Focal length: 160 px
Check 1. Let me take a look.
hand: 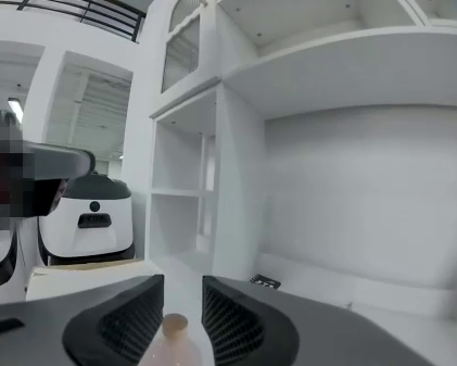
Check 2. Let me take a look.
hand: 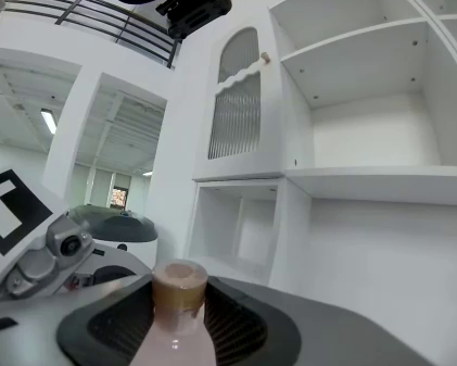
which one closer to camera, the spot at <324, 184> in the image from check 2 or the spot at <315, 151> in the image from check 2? the spot at <324, 184> in the image from check 2
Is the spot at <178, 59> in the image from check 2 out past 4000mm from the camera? no
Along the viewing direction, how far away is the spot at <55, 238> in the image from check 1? 448mm
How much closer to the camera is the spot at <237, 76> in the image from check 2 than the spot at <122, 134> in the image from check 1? 2731mm
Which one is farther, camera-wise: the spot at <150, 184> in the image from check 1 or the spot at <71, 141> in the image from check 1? the spot at <71, 141> in the image from check 1
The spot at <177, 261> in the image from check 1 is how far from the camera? 507mm
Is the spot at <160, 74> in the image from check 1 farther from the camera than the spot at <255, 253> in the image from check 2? no
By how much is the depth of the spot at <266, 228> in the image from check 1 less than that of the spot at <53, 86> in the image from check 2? 814mm
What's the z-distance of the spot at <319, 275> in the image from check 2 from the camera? 459mm
